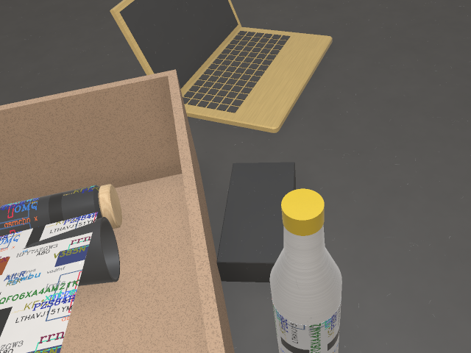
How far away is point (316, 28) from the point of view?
98.5 centimetres

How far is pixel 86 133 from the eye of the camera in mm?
632

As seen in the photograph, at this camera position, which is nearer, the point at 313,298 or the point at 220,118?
the point at 313,298

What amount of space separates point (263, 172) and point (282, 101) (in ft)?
0.66

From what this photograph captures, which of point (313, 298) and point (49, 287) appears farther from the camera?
point (49, 287)

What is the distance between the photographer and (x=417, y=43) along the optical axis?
2.932 feet

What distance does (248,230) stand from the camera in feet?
1.86

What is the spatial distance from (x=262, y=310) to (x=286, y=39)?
593mm

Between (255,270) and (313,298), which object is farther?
(255,270)

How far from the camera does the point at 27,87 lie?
959mm

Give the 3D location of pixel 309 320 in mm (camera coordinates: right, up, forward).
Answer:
(60, -117, 385)

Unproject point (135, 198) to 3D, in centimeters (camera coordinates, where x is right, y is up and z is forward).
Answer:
(-14.4, -3.1, 68.5)

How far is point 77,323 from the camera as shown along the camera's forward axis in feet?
1.80

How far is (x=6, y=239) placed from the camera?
57.4cm

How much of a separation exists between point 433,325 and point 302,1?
813mm

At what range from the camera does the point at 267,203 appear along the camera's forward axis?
1.954 feet

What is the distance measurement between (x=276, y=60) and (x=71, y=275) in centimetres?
57.0
